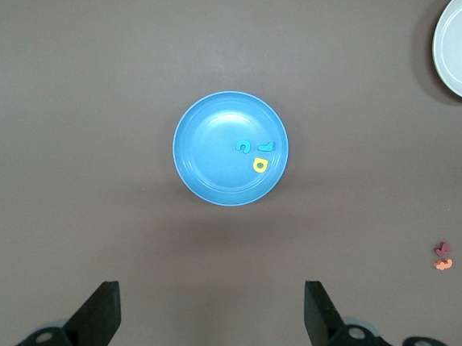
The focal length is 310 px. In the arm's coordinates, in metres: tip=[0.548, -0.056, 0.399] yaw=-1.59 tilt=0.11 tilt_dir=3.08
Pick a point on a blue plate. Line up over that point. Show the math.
Blue plate: at (231, 138)
Where the gripper would land: (228, 160)
Error right in the image: about 0.007 m
Error up in the image: about 0.039 m
Image right, in the arm's axes = (cos(yaw), sin(yaw)) = (cos(-1.59), sin(-1.59)) = (-0.019, -1.000)
Image up, in the arm's axes = (-sin(yaw), cos(yaw)) = (1.000, -0.019)
Move = error right * image right + error up * image up = 0.007 * (-0.019, -1.000) + 0.039 * (1.000, -0.019) = (0.039, -0.008) m
Target = tip + move = (0.548, -0.056) + (0.039, -0.008) = (0.587, -0.064) m
Distance to move = sqrt(0.039^2 + (-0.008)^2) = 0.040 m
Lined up before the move (within 0.02 m)? 0.040 >= 0.02, so no
